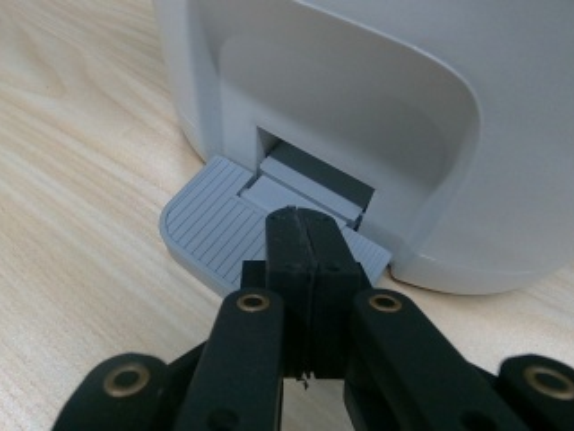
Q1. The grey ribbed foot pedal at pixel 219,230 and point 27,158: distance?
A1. 8.8 cm

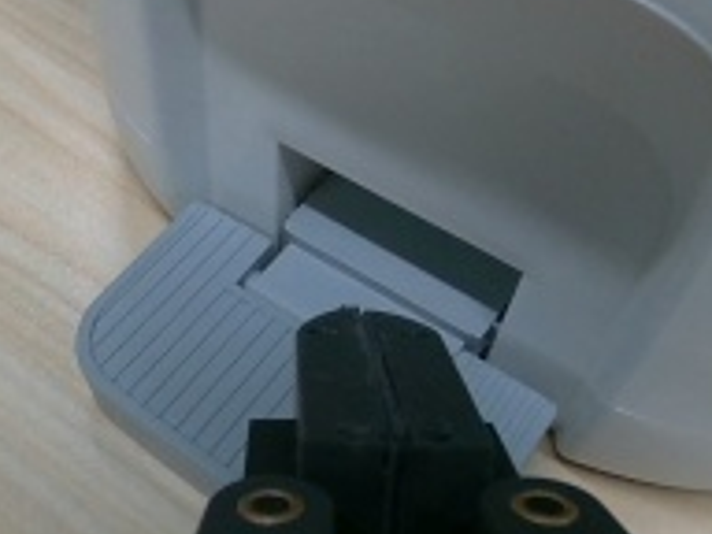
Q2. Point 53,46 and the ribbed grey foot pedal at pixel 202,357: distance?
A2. 10.4 cm

